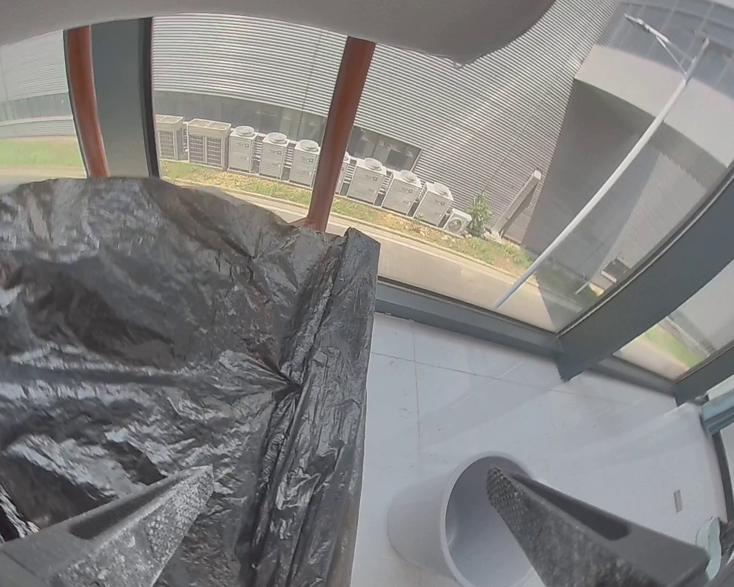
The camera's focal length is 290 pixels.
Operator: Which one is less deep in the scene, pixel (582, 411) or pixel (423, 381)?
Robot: pixel (423, 381)
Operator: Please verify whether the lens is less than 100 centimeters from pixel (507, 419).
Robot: yes
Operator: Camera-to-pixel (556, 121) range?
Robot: 49.7 centimeters
